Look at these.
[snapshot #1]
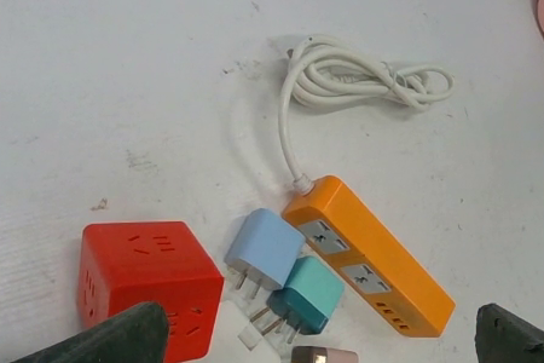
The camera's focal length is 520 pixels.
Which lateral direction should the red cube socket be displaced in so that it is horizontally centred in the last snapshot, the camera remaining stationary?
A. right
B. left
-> A. right
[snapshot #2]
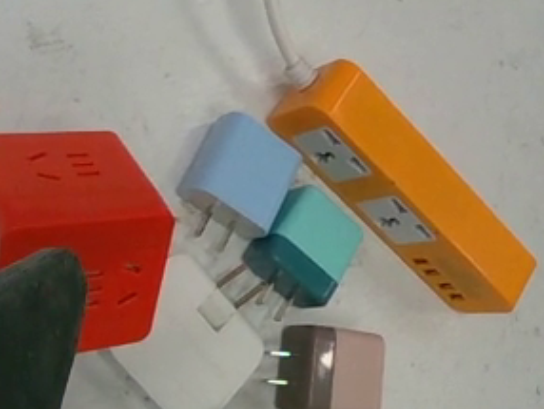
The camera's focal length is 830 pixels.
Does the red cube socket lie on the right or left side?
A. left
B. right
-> A. left
